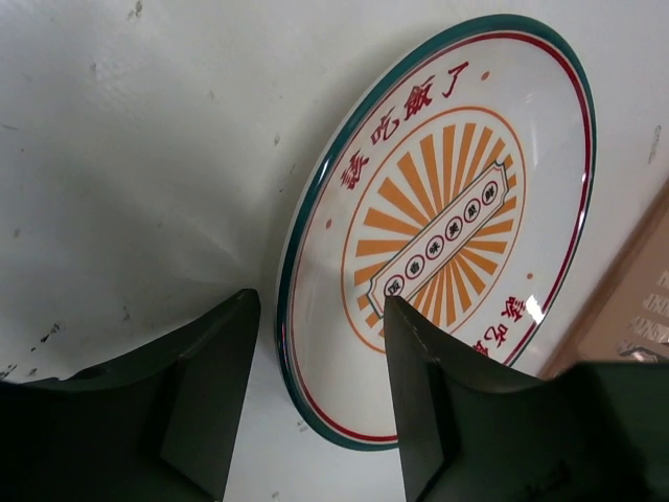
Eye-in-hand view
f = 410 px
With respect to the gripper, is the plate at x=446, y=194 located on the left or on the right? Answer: right
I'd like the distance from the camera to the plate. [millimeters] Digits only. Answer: 185
